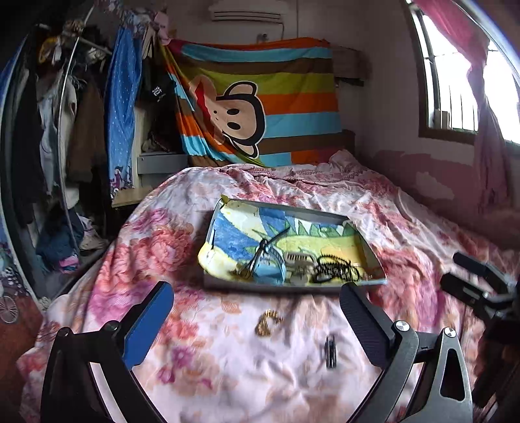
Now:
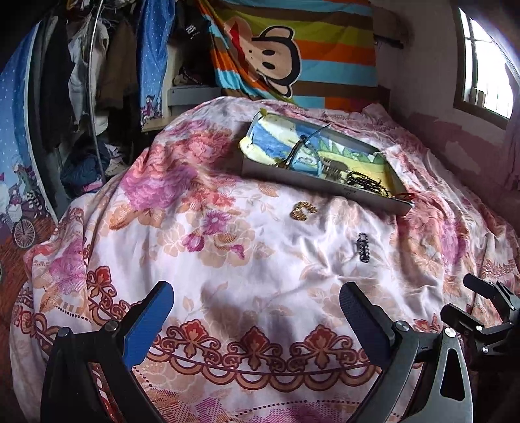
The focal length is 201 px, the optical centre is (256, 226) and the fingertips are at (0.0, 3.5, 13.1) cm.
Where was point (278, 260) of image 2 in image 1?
[243, 389]
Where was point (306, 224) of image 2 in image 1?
[271, 341]
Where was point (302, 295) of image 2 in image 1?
[267, 419]
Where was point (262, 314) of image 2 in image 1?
out of view
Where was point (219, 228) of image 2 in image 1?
[186, 364]
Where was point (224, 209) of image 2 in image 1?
[188, 342]
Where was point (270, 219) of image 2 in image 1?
[234, 343]
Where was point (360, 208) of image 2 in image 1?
[329, 302]
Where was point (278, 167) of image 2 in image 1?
[240, 278]
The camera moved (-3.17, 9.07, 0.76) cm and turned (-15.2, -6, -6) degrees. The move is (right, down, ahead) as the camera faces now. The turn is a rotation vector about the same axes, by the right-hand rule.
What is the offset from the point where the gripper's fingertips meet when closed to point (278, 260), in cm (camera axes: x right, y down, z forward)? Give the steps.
In image 1: (243, 389)
Lens distortion: too large to triangulate
Depth ≈ 20.0 cm
Right of the camera = (x − centre x) × depth ÷ focal length = (278 − 256) × 20.0 ÷ 201 = 2.2 cm
Down from the camera = (y − centre y) × depth ÷ focal length = (260 − 226) × 20.0 ÷ 201 = 3.4 cm
From the fingertips = (right, down, depth) − fingertips = (2.2, 3.4, 20.0) − (0.0, 3.5, 13.1) = (2.2, -0.1, 6.9) cm
Would the fingertips close on that exact spot? no
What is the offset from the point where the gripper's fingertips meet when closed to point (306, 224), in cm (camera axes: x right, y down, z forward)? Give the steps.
In image 1: (271, 341)
Lens distortion: too large to triangulate
Depth ≈ 25.4 cm
Right of the camera = (x − centre x) × depth ÷ focal length = (306 − 256) × 25.4 ÷ 201 = 6.3 cm
Down from the camera = (y − centre y) × depth ÷ focal length = (224 − 226) × 25.4 ÷ 201 = -0.3 cm
From the fingertips = (right, down, depth) − fingertips = (6.3, -0.3, 25.4) − (0.0, 3.5, 13.1) = (6.3, -3.8, 12.3) cm
Would the fingertips close on that exact spot? no
